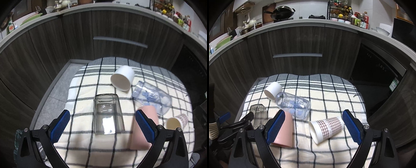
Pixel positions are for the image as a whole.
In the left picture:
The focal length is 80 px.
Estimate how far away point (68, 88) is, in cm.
86.9
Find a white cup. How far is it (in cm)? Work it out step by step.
Location: (123, 78)
Edge pixels: (113, 73), (132, 82)
Size in the image = sqrt((132 - 113)^2 + (82 - 73)^2) = 21 px
Actual size: about 6.1 cm
Depth = focal length * actual size / size in the image = 80 * 6.1 / 21 = 23.2 cm
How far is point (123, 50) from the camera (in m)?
0.787
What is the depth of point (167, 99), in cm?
17.1
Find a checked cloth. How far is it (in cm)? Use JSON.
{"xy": [83, 150], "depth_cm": 15.1}
